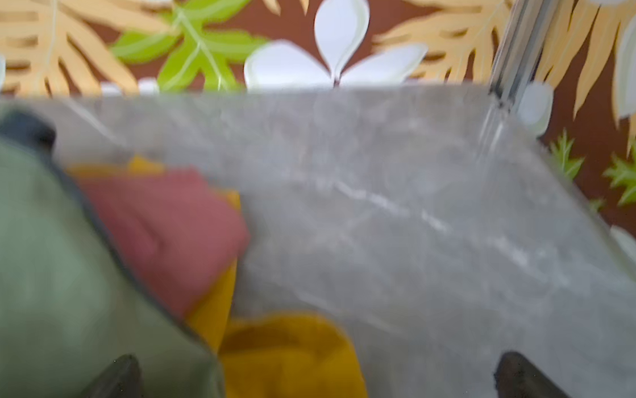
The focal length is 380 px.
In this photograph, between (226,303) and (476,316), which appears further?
(476,316)

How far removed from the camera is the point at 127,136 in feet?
1.25

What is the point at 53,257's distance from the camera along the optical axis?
0.13m

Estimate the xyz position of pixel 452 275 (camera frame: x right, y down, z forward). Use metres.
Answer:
(0.096, 0.049, 0.280)

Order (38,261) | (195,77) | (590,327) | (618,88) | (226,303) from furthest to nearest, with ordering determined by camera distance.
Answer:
(195,77) > (618,88) > (590,327) > (226,303) > (38,261)

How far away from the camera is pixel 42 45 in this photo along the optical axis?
0.42m

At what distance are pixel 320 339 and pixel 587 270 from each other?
0.20 m

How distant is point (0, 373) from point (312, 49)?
41.5cm

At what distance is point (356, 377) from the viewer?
21.4cm

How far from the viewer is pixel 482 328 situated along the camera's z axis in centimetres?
25.4

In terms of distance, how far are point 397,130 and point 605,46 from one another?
0.21 metres

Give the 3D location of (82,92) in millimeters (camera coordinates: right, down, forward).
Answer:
(-294, -126, 464)

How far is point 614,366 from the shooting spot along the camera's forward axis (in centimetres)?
24.2

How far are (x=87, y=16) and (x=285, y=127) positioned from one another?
0.821 feet

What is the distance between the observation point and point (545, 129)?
455 mm

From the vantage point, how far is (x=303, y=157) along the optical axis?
366 mm

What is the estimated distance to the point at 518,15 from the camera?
1.413 ft

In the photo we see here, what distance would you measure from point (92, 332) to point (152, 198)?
0.382 feet

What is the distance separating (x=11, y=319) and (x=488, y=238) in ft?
0.96

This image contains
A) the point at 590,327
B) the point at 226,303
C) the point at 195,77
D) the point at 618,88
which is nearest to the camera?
the point at 226,303

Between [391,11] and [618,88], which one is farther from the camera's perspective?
[391,11]

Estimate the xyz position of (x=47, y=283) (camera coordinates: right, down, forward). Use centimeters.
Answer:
(-8.5, 2.4, 12.3)

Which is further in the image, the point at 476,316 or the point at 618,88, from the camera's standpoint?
the point at 618,88
